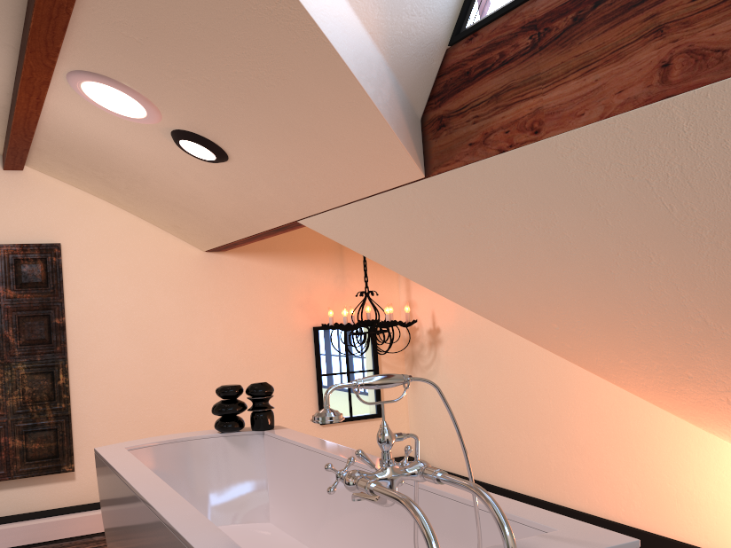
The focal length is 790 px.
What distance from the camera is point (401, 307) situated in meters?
5.36

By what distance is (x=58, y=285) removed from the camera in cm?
433

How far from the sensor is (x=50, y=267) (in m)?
4.31

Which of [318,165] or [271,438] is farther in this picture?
[271,438]

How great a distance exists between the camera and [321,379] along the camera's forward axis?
504 cm

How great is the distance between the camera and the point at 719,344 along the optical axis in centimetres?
206

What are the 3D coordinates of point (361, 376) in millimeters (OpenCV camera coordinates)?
(-27, 679, 5198)

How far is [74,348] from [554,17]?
340cm

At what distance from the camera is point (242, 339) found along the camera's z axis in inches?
191

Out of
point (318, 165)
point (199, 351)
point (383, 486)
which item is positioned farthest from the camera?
point (199, 351)

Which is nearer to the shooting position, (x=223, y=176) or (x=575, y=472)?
(x=223, y=176)

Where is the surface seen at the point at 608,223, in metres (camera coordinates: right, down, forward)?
(0.61, -0.13, 2.03)

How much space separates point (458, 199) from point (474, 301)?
1.67ft

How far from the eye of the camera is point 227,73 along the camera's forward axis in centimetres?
233

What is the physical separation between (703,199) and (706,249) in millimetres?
151

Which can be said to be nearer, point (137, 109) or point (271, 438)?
point (137, 109)

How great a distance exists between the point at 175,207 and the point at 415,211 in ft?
5.96

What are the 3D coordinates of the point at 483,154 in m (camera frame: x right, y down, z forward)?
(0.33, -0.33, 2.21)

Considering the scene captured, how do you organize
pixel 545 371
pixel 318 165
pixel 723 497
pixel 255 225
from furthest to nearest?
pixel 545 371
pixel 255 225
pixel 723 497
pixel 318 165

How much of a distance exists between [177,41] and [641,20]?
1.25 m

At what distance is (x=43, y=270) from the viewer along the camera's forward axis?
4.29 metres

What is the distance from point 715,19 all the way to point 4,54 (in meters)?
2.34

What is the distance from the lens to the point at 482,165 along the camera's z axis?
7.31ft
